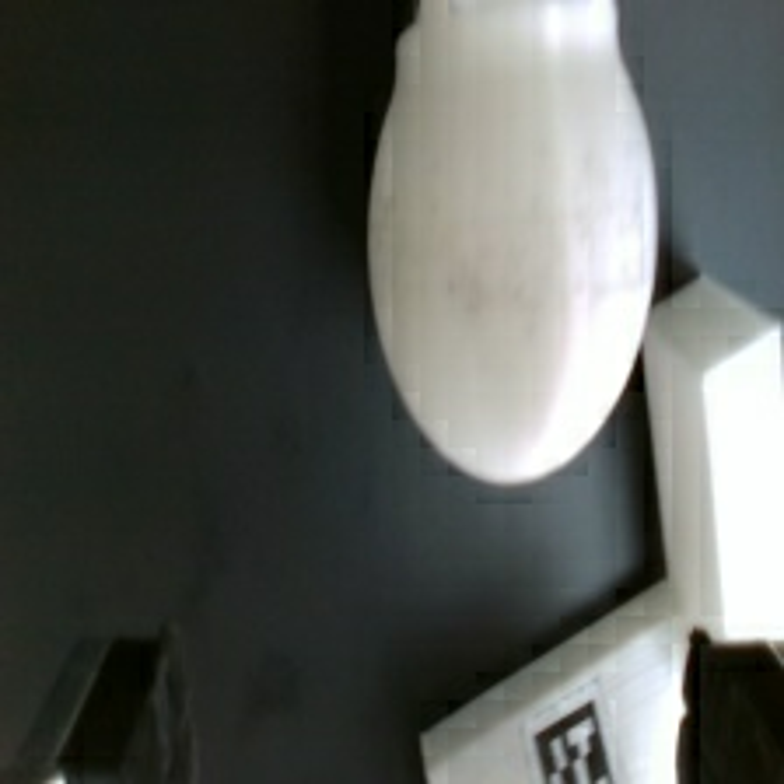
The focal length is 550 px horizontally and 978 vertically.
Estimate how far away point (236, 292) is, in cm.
14.8
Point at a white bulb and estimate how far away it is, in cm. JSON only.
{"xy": [512, 201], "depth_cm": 9.5}
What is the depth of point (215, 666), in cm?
16.8
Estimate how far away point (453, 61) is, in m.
0.101
